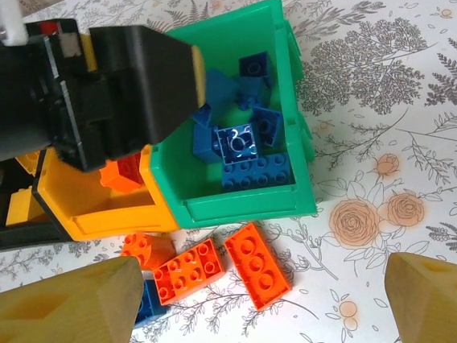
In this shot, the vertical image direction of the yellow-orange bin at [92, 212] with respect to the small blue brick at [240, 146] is down.
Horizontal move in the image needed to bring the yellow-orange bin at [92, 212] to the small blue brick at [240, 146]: right.
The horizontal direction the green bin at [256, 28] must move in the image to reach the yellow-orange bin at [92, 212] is left.
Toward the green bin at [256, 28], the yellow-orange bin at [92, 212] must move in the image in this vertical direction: up.
